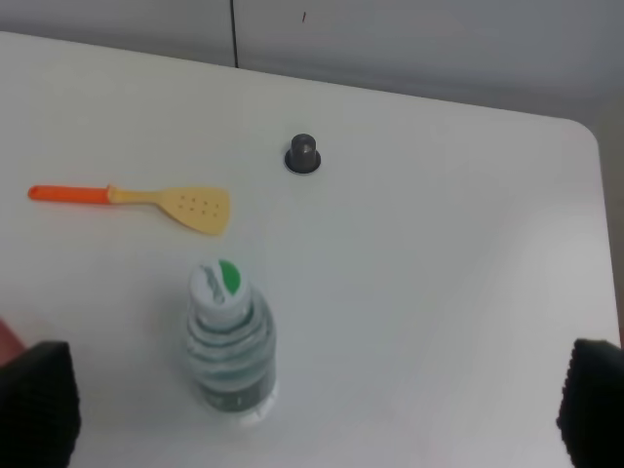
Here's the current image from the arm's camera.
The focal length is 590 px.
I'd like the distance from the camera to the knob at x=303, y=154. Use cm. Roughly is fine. approximately 55 cm
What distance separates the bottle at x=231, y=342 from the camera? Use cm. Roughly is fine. approximately 34 cm
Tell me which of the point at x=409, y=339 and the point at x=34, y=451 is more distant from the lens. the point at x=409, y=339
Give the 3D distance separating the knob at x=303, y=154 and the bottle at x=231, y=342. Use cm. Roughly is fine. approximately 26 cm
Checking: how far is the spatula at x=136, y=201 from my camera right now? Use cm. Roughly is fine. approximately 53 cm
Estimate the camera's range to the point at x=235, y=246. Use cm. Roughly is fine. approximately 52 cm
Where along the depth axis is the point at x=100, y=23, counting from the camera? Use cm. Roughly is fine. approximately 65 cm
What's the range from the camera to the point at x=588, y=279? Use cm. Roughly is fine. approximately 53 cm
